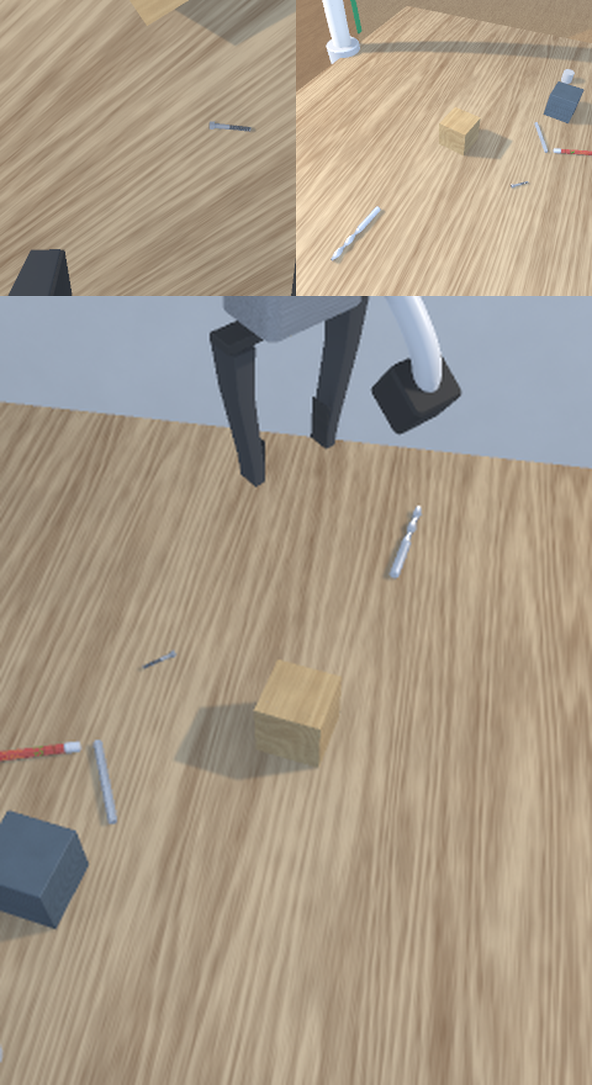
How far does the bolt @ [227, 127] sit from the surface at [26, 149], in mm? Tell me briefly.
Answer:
That's roughly 164 millimeters.
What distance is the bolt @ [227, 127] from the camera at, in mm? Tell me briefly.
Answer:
The depth is 446 millimeters.
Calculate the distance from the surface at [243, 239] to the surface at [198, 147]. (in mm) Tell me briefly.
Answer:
My estimate is 111 millimeters.
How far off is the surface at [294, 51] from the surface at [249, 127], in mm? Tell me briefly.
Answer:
Around 69 millimeters, point to point.
